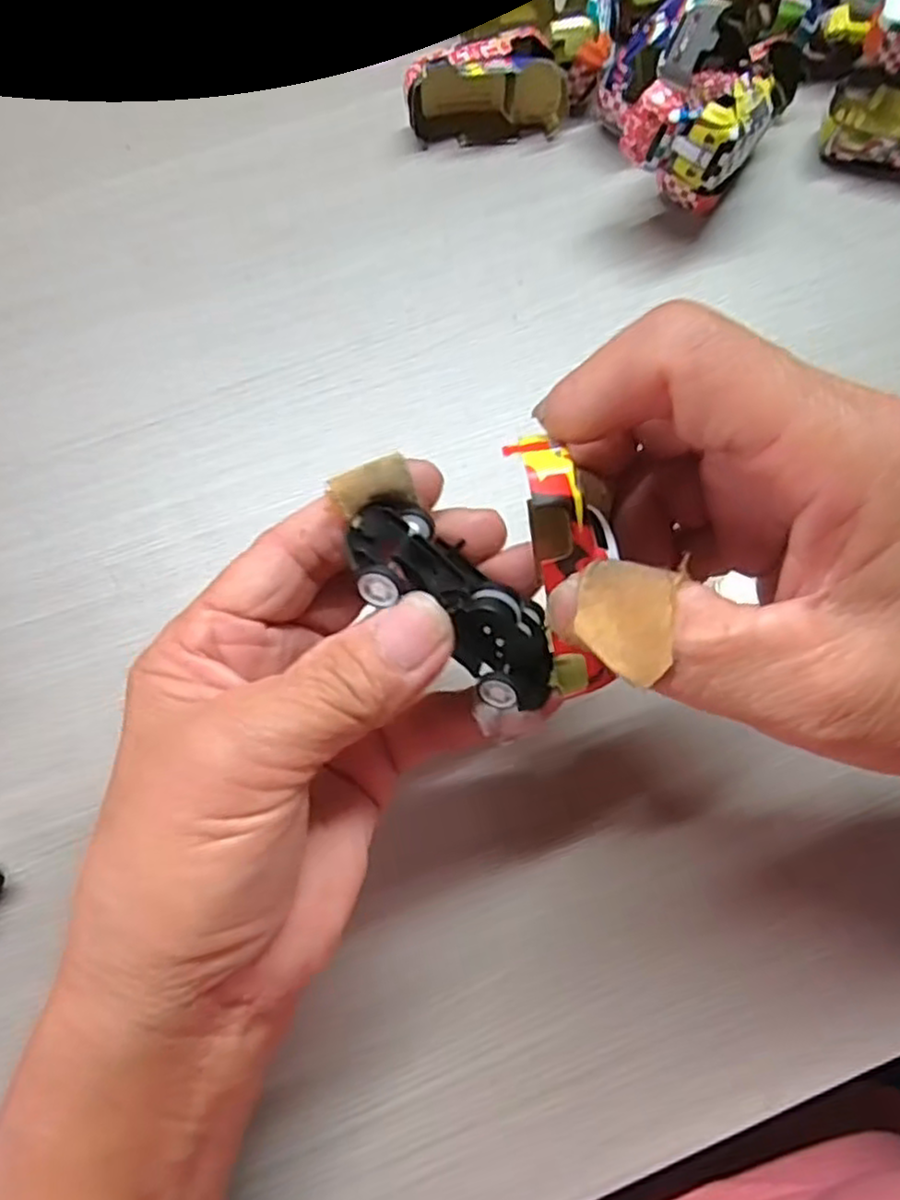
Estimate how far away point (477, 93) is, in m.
0.294
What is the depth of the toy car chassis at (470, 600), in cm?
17.7
